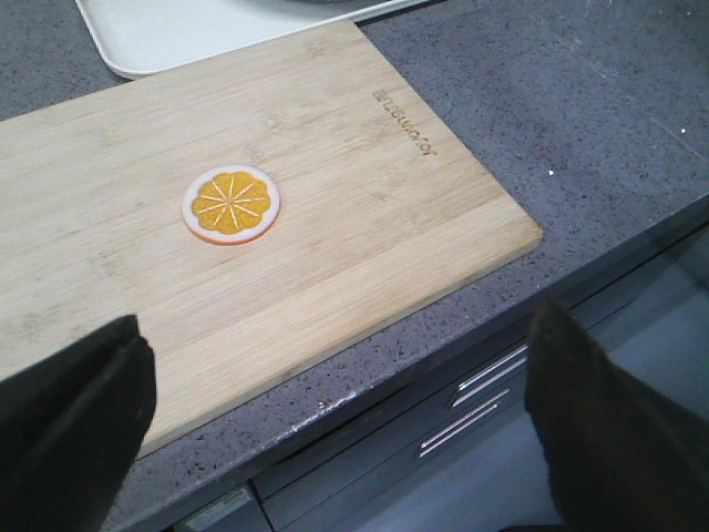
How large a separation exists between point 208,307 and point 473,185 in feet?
0.583

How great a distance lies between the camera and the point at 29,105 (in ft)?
1.255

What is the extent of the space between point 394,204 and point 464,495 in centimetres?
86.4

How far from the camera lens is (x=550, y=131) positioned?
15.44 inches

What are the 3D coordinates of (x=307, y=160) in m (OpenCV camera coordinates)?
(-0.031, -0.053, 0.352)

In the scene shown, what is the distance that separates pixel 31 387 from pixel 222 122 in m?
0.312

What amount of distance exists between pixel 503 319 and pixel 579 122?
172 mm

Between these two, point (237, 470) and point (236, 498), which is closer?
point (237, 470)

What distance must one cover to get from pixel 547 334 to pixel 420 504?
3.353ft

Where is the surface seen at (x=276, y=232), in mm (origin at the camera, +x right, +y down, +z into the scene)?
(-47, -5, 320)

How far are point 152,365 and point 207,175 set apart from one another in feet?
0.811

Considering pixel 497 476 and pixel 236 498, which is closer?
pixel 236 498

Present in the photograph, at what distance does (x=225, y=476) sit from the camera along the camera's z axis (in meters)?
0.258

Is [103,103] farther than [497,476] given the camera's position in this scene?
No

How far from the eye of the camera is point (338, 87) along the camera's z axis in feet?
1.285

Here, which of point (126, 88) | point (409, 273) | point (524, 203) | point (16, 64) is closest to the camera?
point (409, 273)

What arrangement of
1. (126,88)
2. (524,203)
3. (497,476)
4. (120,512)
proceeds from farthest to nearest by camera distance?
(497,476)
(126,88)
(524,203)
(120,512)

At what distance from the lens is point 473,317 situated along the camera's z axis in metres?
0.306

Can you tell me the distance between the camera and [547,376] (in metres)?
0.099

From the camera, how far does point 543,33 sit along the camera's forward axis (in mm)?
457

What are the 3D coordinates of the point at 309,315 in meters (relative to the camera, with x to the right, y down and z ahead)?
(-0.025, 0.040, 0.292)

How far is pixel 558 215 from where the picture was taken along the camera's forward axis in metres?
0.349

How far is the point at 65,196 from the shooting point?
32.4 cm
